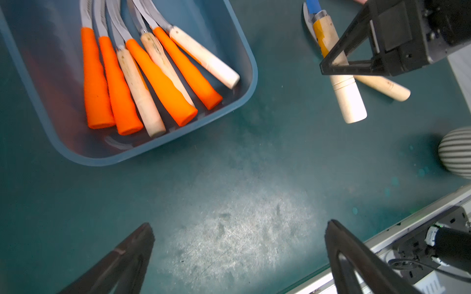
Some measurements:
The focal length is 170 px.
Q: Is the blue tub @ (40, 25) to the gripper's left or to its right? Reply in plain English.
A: The lateral correction needed for the blue tub @ (40, 25) is to the left.
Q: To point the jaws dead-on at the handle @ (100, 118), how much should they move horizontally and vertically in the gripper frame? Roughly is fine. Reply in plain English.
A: In its own frame, the gripper should go toward the handle @ (100, 118) by 18 centimeters to the left and 2 centimeters up.
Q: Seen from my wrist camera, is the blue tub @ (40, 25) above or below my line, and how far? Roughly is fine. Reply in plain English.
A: To line the gripper up with the blue tub @ (40, 25) in its own frame, it must move 12 centimeters up.
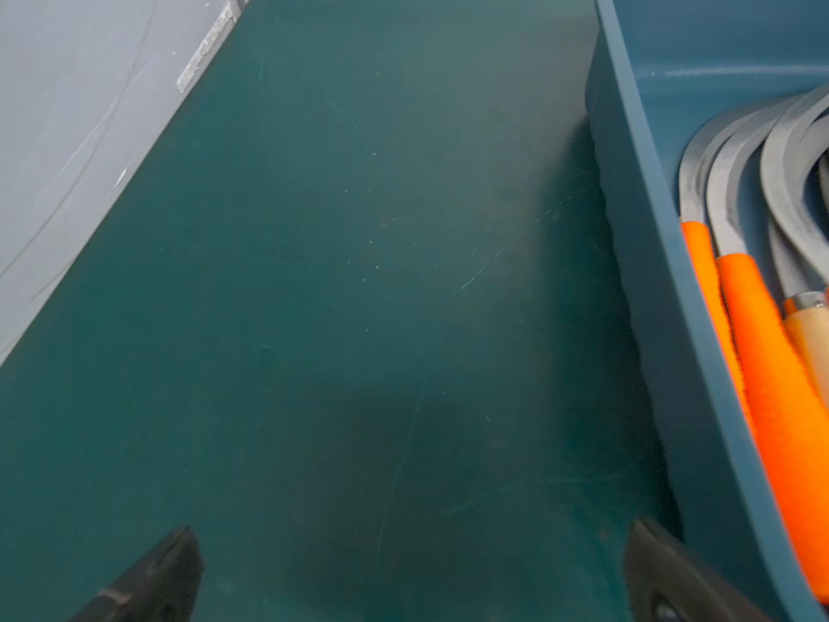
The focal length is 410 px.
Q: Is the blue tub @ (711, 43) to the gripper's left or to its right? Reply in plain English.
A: The lateral correction needed for the blue tub @ (711, 43) is to the right.
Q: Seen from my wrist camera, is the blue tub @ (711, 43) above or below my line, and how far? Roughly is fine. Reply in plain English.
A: To line the gripper up with the blue tub @ (711, 43) in its own frame, it must move 13 centimeters up.
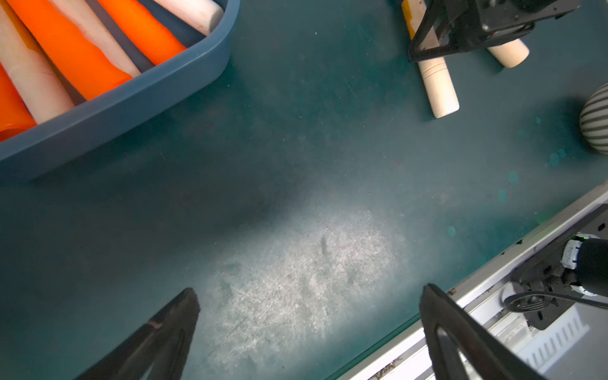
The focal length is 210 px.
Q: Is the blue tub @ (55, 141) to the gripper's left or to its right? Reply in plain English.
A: The lateral correction needed for the blue tub @ (55, 141) is to the left.
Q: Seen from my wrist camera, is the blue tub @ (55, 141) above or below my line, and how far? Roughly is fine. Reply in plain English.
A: To line the gripper up with the blue tub @ (55, 141) in its own frame, it must move 5 centimeters up.
